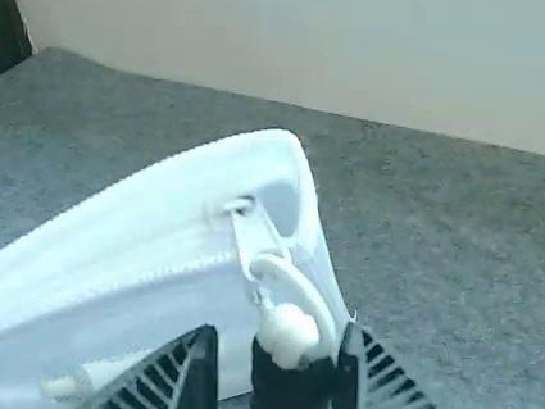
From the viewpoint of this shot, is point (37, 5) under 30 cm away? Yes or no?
no
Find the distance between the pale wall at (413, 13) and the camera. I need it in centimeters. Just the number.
45.6
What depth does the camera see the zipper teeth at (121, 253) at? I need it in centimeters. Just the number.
13.4
